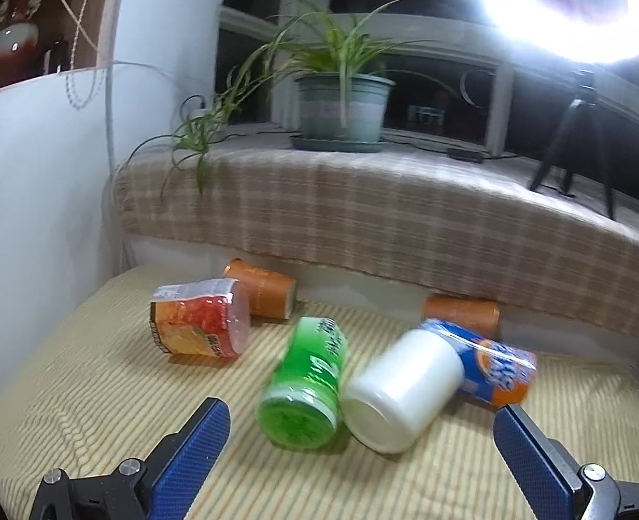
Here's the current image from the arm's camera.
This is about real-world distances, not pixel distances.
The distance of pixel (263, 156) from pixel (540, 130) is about 38.1 inches.
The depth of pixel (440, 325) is 11.8 inches.
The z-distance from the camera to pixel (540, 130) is 32.6 inches.
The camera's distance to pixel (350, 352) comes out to 14.0 inches.
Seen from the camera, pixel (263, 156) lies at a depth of 15.7 inches.
